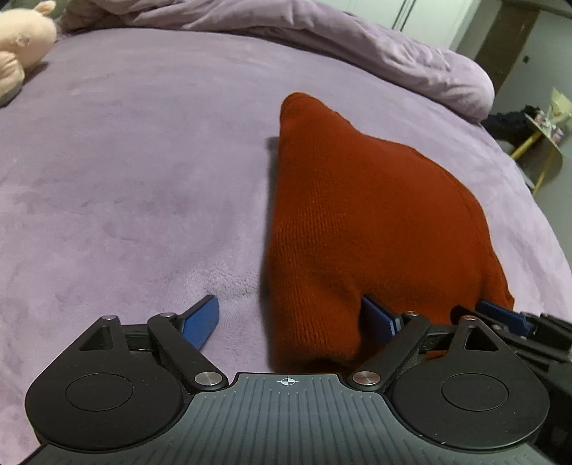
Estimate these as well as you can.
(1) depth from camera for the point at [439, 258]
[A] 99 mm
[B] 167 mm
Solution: [B] 167 mm
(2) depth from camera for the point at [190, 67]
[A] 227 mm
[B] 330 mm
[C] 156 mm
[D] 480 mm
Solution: [B] 330 mm
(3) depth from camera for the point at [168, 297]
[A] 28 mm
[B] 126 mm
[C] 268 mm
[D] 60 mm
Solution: [B] 126 mm
